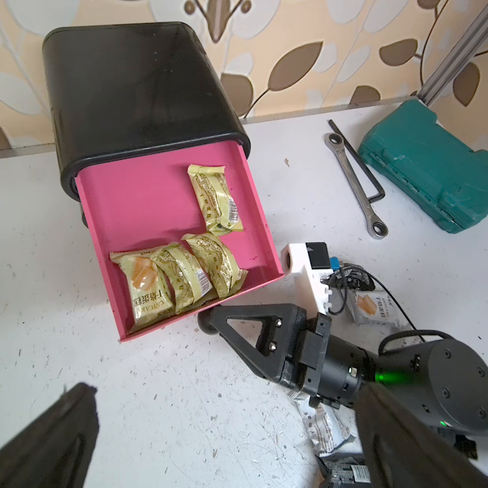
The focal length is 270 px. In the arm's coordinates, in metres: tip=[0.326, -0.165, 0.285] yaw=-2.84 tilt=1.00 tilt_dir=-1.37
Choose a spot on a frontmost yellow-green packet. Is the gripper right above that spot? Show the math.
Frontmost yellow-green packet: pixel (144, 291)
Spot straight below the gripper: (194, 406)
Offset right in the picture ≈ -0.059 m
Offset up in the picture ≈ 0.091 m
Picture right, in the arm's axes = (cos(yaw), sin(yaw)) = (cos(-2.84), sin(-2.84)) = (-0.955, -0.297)
Picture up, in the arm's axes = (-sin(yaw), cos(yaw)) = (0.297, -0.955)
Move = offset right × picture right + offset up × picture up = -0.059 × (-0.955, -0.297) + 0.091 × (0.297, -0.955) = (0.083, -0.069) m
New position = tip + move = (0.326, -0.165) + (0.083, -0.069) = (0.409, -0.234) m
Length of the move = √(0.083² + (-0.069)²) = 0.108 m
Lined up (within 0.02 m)? 0.108 ≥ 0.02, so no
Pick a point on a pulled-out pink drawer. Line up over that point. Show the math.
Pulled-out pink drawer: pixel (161, 203)
Spot straight below the gripper: (194, 406)
Offset right in the picture ≈ -0.053 m
Offset up in the picture ≈ 0.183 m
Picture right, in the arm's axes = (cos(yaw), sin(yaw)) = (cos(-2.84), sin(-2.84)) = (-0.955, -0.297)
Picture up, in the arm's axes = (-sin(yaw), cos(yaw)) = (0.297, -0.955)
Move = offset right × picture right + offset up × picture up = -0.053 × (-0.955, -0.297) + 0.183 × (0.297, -0.955) = (0.105, -0.159) m
New position = tip + move = (0.326, -0.165) + (0.105, -0.159) = (0.431, -0.324) m
Length of the move = √(0.105² + (-0.159)²) = 0.191 m
Lined up before moving (within 0.02 m)? 0.191 ≥ 0.02, so no
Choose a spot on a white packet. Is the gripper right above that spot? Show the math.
White packet: pixel (373, 311)
Spot straight below the gripper: (194, 406)
Offset right in the picture ≈ 0.253 m
Offset up in the picture ≈ 0.113 m
Picture right, in the arm's axes = (cos(yaw), sin(yaw)) = (cos(-2.84), sin(-2.84)) = (-0.955, -0.297)
Picture up, in the arm's axes = (-sin(yaw), cos(yaw)) = (0.297, -0.955)
Move = offset right × picture right + offset up × picture up = 0.253 × (-0.955, -0.297) + 0.113 × (0.297, -0.955) = (-0.208, -0.183) m
New position = tip + move = (0.326, -0.165) + (-0.208, -0.183) = (0.118, -0.348) m
Length of the move = √((-0.208)² + (-0.183)²) = 0.277 m
Lined up (within 0.02 m)? 0.277 ≥ 0.02, so no
